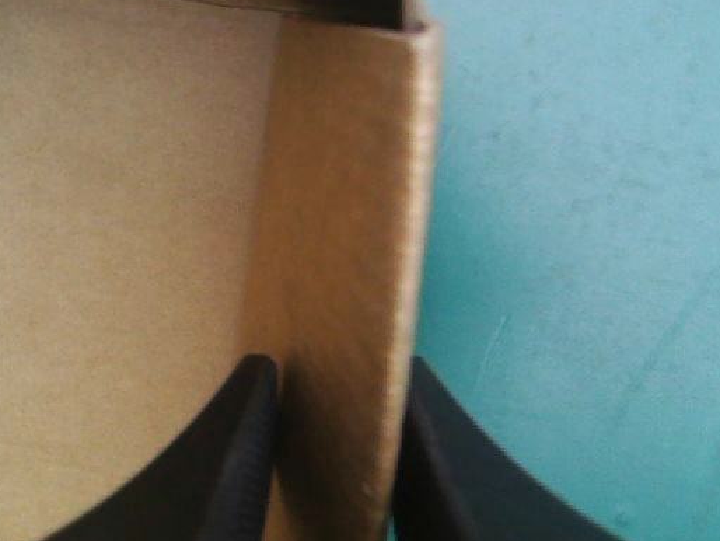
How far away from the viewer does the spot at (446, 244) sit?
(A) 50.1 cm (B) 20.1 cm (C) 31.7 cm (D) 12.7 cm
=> (B) 20.1 cm
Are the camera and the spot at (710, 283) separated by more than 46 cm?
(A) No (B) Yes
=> (A) No
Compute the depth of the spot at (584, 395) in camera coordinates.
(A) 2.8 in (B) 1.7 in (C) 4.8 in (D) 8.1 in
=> (D) 8.1 in
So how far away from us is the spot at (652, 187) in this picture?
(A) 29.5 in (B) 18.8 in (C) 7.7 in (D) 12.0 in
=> (C) 7.7 in
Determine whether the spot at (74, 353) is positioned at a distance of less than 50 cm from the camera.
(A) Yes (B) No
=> (A) Yes
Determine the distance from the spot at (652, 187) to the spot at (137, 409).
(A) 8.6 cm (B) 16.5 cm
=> (B) 16.5 cm
